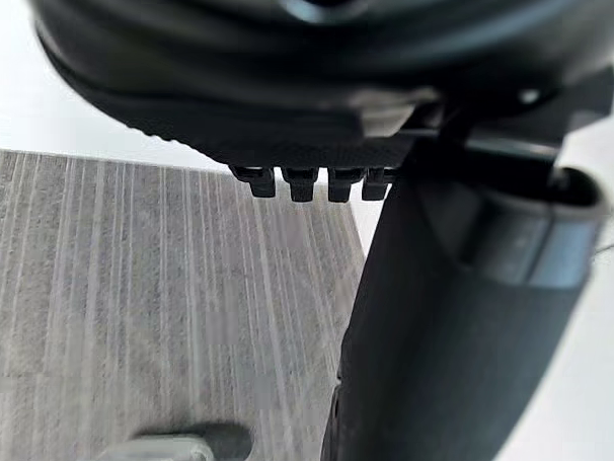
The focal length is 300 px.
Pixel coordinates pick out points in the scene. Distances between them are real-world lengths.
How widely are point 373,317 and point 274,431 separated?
0.611 m

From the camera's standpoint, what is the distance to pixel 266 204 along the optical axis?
0.777 meters

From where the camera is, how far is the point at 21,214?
1.857 feet

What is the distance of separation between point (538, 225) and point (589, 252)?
0.49 inches

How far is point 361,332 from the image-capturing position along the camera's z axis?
6.4 cm

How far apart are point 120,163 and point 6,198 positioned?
7.93 inches

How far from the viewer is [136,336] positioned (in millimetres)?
543

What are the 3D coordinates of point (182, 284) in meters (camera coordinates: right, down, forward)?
(-0.248, 0.108, 0.613)

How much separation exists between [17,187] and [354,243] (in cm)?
71.9

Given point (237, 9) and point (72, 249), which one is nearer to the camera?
point (237, 9)

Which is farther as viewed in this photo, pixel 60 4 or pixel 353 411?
pixel 353 411

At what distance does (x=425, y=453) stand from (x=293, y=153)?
2.73 inches

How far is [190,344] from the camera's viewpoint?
56.8cm

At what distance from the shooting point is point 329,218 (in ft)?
2.733

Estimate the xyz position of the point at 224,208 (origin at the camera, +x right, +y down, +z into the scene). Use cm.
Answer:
(-19.4, -5.2, 72.8)

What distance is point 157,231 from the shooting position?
645mm

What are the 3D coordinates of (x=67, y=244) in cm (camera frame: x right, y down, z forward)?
(-44.0, 2.7, 57.2)

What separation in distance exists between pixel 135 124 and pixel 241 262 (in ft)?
2.079

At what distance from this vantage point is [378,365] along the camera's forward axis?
2.29 inches

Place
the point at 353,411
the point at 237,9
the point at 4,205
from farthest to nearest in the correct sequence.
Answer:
the point at 4,205, the point at 353,411, the point at 237,9

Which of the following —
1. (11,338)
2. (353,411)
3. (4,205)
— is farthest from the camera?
(4,205)

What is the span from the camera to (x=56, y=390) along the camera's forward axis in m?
0.470

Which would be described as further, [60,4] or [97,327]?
[97,327]
